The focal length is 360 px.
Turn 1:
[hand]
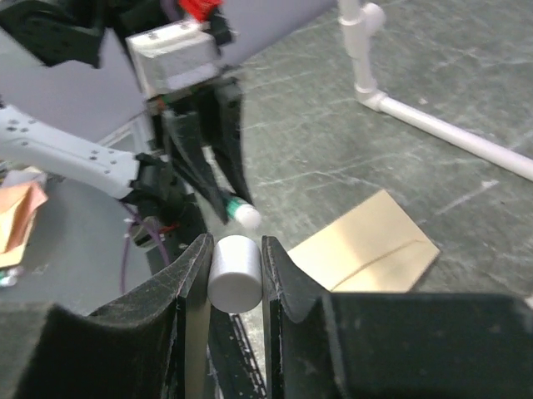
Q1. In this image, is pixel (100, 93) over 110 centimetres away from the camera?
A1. No

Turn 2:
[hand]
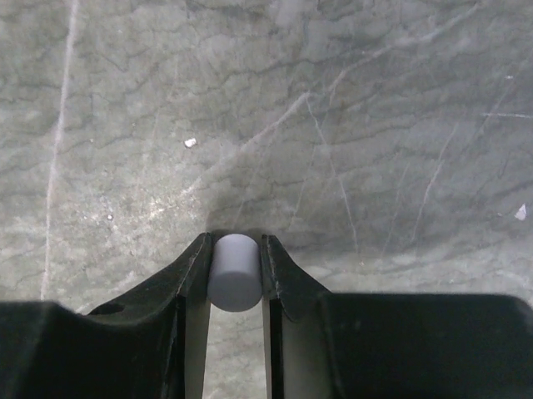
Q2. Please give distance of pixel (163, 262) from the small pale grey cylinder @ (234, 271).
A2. Roughly 4.9 centimetres.

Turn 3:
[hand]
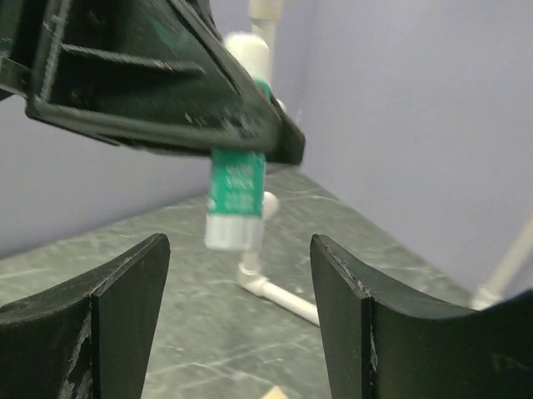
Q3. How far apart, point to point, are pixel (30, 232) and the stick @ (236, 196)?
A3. roughly 67.3 centimetres

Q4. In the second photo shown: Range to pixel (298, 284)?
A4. Roughly 9.0 centimetres.

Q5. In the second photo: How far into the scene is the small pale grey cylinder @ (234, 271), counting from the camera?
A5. Maybe 12.2 centimetres.

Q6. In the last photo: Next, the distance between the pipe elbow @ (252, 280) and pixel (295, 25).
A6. Just about 54.1 centimetres.

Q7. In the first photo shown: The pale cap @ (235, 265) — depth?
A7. Estimated at 12.1 centimetres.

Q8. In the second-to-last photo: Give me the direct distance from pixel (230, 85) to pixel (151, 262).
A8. The distance is about 8.4 centimetres.

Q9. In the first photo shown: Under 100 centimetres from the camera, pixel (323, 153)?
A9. Yes

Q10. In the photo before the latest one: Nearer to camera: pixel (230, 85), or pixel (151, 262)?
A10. Pixel (230, 85), I think.

